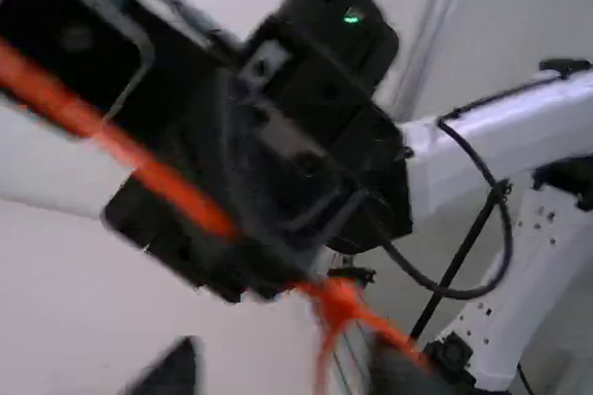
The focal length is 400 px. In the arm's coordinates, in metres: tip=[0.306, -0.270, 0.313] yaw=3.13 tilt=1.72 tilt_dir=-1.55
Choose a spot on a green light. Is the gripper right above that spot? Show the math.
Green light: at (353, 19)
Spot straight below the gripper: (284, 353)
Error right in the image ≈ 0.013 m
Error up in the image ≈ 0.150 m
Image right, in the arm's axes = (cos(yaw), sin(yaw)) = (cos(3.13), sin(3.13)) = (-1.000, 0.012)
Image up, in the arm's axes = (-sin(yaw), cos(yaw)) = (-0.012, -1.000)
Move = error right × image right + error up × image up = 0.013 × (-1.000, 0.012) + 0.150 × (-0.012, -1.000) = (-0.015, -0.150) m
Goal = tip + move = (0.306, -0.270) + (-0.015, -0.150) = (0.291, -0.420) m
Distance to move = √((-0.015)² + (-0.150)²) = 0.151 m
Lined up (within 0.02 m)? 0.151 ≥ 0.02, so no
